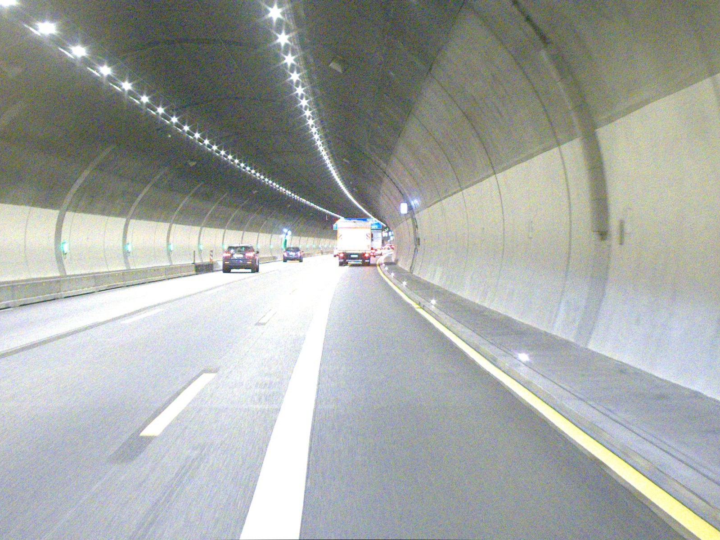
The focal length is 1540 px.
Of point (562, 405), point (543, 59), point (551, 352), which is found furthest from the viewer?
point (543, 59)

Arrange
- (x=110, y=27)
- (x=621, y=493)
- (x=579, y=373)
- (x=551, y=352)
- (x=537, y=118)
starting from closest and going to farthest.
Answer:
(x=621, y=493), (x=579, y=373), (x=551, y=352), (x=537, y=118), (x=110, y=27)

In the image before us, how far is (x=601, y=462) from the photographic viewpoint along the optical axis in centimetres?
1088

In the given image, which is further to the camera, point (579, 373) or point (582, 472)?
point (579, 373)

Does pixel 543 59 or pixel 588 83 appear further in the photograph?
pixel 543 59

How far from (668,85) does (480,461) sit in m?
7.02

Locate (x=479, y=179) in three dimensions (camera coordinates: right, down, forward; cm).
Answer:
(324, -242, 4180)

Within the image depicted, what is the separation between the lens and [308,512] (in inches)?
350

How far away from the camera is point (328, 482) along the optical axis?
10.1 metres

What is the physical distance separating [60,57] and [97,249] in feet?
102

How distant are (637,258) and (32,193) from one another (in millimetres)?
44354

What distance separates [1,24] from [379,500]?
32.5m

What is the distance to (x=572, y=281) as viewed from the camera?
81.9 feet

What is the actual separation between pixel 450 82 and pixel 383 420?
21705mm

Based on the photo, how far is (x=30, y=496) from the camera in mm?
9442

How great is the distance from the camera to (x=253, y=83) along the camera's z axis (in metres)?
64.8

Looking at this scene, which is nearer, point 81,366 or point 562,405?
point 562,405

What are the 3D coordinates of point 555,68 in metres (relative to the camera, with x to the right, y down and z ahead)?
(2.87, -2.94, 22.72)

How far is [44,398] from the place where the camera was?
15.3m

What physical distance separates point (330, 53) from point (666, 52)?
31543 mm

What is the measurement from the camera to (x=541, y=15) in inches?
821

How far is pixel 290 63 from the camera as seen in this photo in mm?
54256

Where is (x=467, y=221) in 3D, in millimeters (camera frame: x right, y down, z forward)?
(3467, -1569, 49834)
